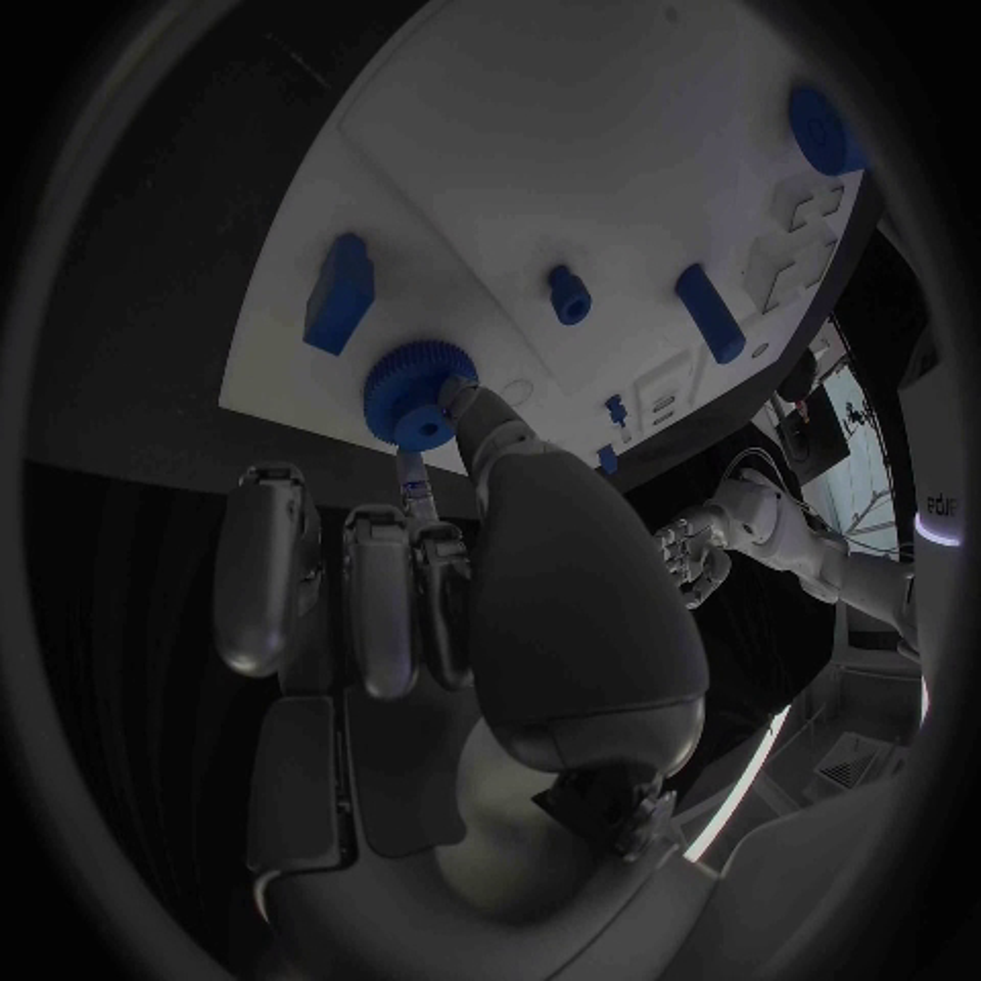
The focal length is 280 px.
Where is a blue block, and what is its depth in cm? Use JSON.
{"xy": [342, 295], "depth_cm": 5.7}
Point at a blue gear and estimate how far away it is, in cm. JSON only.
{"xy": [403, 387], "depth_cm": 11.2}
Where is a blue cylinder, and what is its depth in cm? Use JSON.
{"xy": [695, 291], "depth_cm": 8.9}
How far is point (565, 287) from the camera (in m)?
0.079
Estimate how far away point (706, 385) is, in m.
0.214
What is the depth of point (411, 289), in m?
0.089
